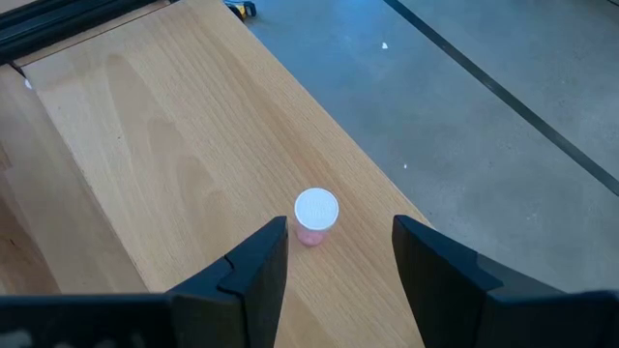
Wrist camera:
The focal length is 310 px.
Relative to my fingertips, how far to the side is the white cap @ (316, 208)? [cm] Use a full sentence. The side-to-side move that centers the gripper on the white cap @ (316, 208) is 1.0cm left.
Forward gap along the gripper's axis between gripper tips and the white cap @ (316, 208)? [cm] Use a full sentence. Looking down the gripper's axis, the fingertips are behind the white cap @ (316, 208) by 7.1cm.
